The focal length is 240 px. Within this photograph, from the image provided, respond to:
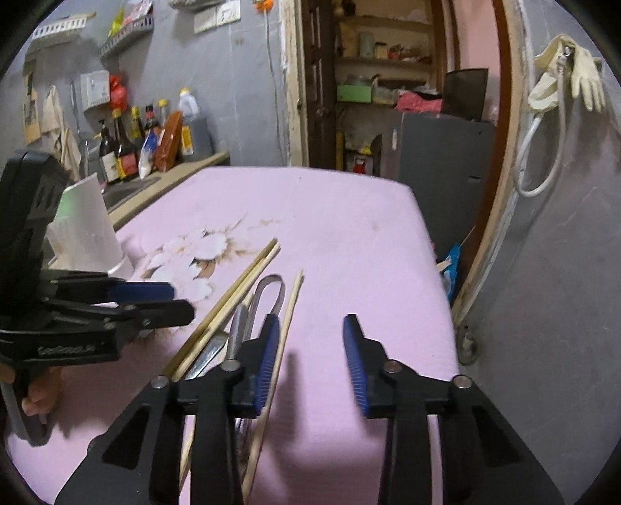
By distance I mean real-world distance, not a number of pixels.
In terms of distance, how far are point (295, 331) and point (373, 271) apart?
94mm

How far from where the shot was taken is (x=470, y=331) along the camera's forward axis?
0.868m

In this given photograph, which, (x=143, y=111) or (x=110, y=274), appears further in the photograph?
(x=143, y=111)

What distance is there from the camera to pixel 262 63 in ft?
1.686

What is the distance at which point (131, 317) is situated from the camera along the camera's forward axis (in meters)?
0.104

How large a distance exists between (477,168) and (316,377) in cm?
116.6

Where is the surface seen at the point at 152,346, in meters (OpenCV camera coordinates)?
(-0.129, 0.072, 0.158)

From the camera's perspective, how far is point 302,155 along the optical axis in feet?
2.282

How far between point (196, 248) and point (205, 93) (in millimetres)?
655

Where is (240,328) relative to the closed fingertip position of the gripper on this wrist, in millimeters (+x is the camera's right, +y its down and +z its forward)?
(-53, 17, 44)

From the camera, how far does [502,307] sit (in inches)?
27.01

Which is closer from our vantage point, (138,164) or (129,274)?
(129,274)

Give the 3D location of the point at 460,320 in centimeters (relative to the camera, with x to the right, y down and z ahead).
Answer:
(70.0, 28.1, 91.2)

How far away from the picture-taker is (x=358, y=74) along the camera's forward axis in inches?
54.86

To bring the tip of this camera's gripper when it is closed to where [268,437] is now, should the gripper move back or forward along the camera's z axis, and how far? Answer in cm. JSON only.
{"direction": "back", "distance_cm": 2.2}

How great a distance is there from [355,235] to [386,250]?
0.043 m

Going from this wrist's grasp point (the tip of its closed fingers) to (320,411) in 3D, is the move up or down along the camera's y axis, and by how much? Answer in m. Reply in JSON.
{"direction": "down", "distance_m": 0.055}

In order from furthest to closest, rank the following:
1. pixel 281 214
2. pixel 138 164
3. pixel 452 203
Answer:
pixel 452 203, pixel 138 164, pixel 281 214

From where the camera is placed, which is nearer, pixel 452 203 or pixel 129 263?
pixel 129 263

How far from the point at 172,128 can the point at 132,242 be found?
0.495 meters

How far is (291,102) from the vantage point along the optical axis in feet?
1.926

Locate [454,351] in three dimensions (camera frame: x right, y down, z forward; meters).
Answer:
(0.109, 0.068, 0.143)

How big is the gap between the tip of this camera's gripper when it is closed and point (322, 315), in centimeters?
5.4

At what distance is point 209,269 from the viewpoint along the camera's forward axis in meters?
0.234

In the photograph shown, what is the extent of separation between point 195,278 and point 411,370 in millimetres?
213

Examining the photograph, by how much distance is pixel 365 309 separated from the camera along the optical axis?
0.600 feet

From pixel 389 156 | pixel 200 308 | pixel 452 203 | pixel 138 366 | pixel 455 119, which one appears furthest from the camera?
pixel 389 156
